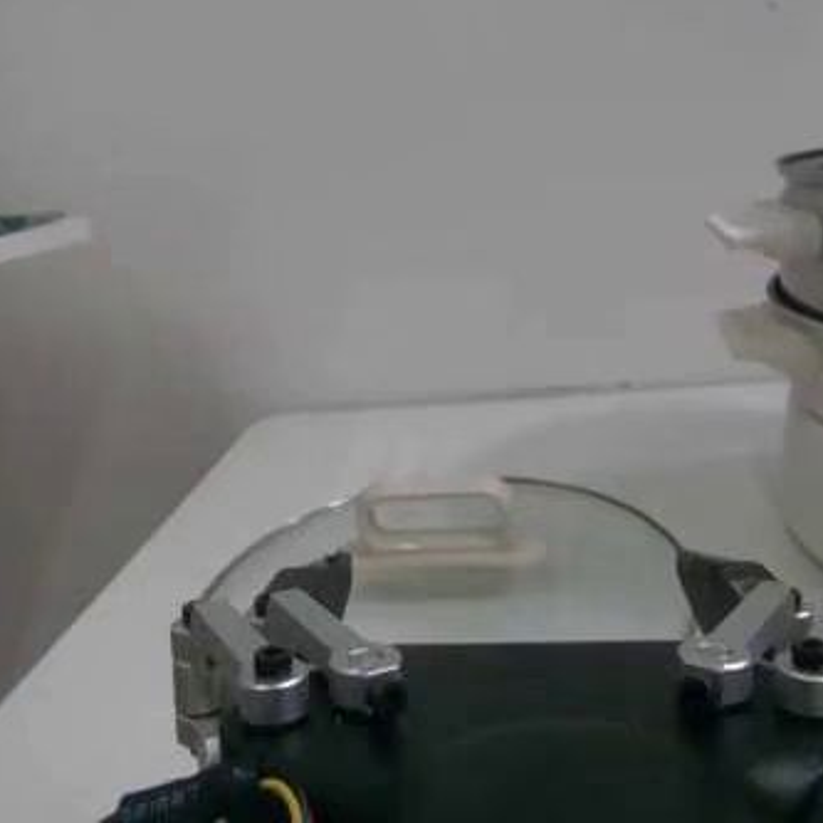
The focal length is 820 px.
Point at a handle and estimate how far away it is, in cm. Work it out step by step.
Pixel: (777, 231)
Edge pixels: (713, 231), (821, 231)
Size in the image = 821 − 713 = 108 px
True size ≈ 5.4 cm
Depth = focal length × true size ÷ size in the image = 820 × 5.4 ÷ 108 = 41.0 cm
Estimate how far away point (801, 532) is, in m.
0.453
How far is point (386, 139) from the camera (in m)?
0.731
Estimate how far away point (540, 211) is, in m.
0.737
